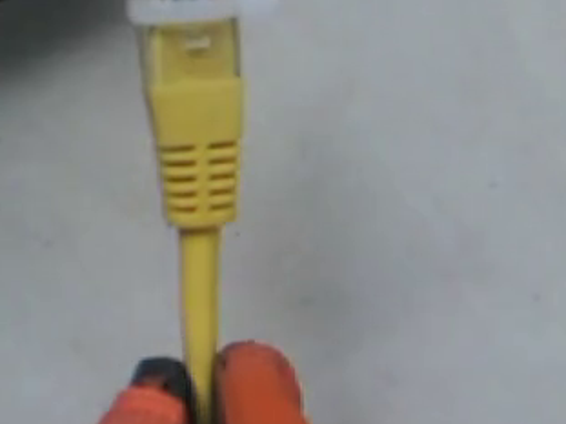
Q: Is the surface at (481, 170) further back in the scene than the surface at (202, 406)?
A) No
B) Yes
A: B
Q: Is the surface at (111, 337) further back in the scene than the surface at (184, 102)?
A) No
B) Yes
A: B
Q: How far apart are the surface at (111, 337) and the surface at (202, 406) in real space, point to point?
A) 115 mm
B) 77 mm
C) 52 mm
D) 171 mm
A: B
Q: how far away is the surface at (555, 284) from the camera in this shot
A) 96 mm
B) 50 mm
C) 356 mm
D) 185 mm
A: D
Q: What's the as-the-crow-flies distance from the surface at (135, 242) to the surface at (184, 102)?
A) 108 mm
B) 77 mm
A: B
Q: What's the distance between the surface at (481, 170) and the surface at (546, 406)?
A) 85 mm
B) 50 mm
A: B
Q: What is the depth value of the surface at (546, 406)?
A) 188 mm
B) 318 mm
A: A
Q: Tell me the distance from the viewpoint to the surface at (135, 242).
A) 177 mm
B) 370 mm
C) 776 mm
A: A
